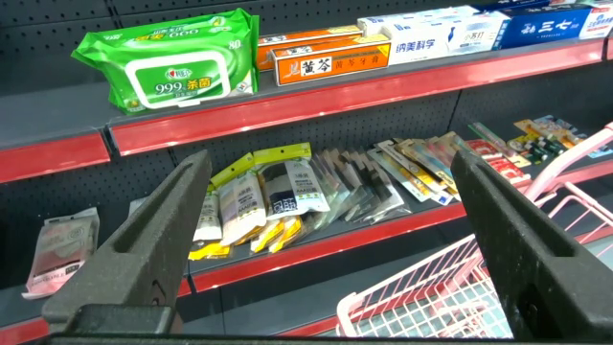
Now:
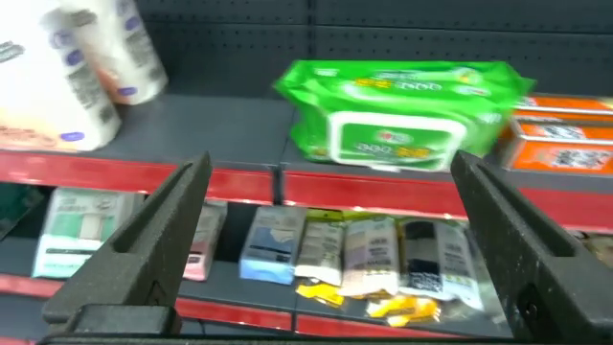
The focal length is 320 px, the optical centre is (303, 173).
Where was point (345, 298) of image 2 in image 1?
[230, 247]
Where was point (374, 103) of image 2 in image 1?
[151, 49]
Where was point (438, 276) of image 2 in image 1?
[292, 198]
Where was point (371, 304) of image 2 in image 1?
[252, 242]
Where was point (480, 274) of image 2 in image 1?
[326, 188]
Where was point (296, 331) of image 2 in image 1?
[196, 291]
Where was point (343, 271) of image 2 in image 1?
[222, 226]
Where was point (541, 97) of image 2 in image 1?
[292, 34]
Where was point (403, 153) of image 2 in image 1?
[193, 86]
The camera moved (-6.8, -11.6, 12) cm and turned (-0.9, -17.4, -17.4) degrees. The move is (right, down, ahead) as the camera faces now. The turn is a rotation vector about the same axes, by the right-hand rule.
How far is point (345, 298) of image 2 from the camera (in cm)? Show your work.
Match in image 1: (230, 247)
Lens distortion: small
Corrected for the turn = (230, 247) rotated by (0.9, 17.4, 17.4) degrees = (310, 230)
Shift in y = 230 − 298 = -68 px
Pixels from centre = 230 − 173 = 57 px
Depth = (focal length × move down − pixels from centre × move ahead) / shift = (320 × (-11.6) − 57 × 12) / (-68) = (-3712 − 684) / (-68) = -4396 / (-68) = 64.6 cm
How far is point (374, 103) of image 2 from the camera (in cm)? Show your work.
Match in image 1: (151, 49)
Lens distortion: small
Corrected for the turn = (151, 49) rotated by (0.9, 17.4, 17.4) degrees = (296, 29)
Shift in x = 296 − 374 = -78 px
Pixels from centre = 296 − 303 = -7 px
Depth = (focal length × move right − pixels from centre × move ahead) / shift = (320 × (-6.8) − (-7) × 12) / (-78) = (-2176 − (-84)) / (-78) = -2092 / (-78) = 26.8 cm
